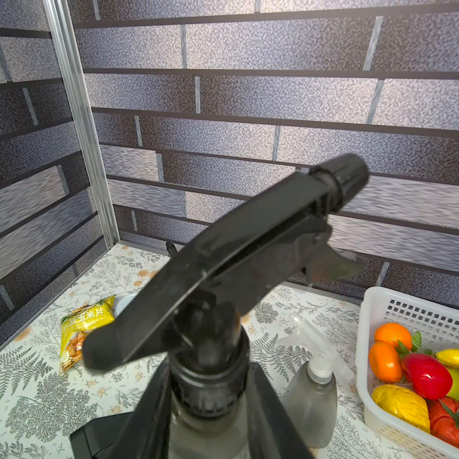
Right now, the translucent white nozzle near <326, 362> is 30 cm from the gripper tips.
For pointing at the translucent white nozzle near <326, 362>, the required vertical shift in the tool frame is down.
